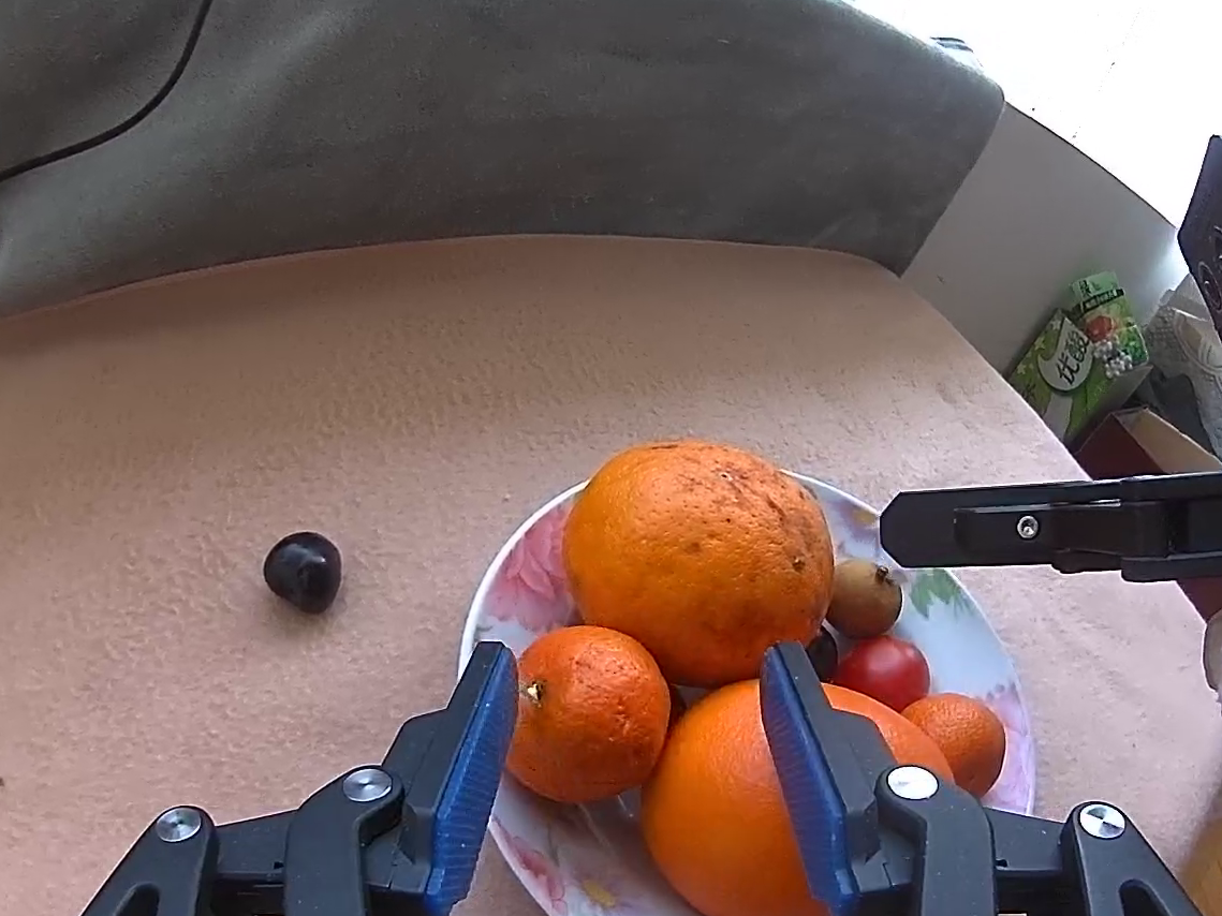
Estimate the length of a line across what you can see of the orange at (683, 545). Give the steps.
True span ≈ 6.9 cm
Endpoints: (589, 482), (814, 634)
Span in pixels = √((814 - 589)² + (634 - 482)²) = 272 px
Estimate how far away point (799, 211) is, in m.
0.401
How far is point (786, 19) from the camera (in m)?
0.278
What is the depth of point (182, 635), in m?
0.159
